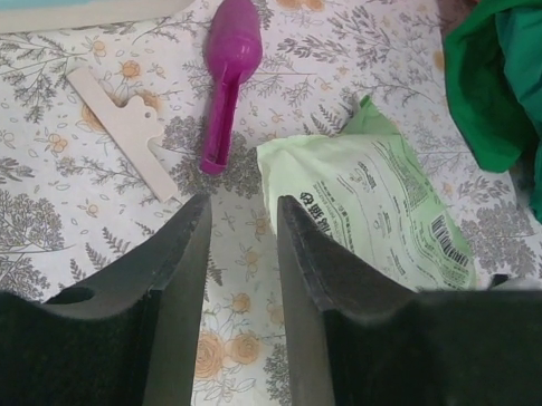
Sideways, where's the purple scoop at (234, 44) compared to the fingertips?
left 0.016 m
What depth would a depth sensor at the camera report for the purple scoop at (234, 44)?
0.498 m
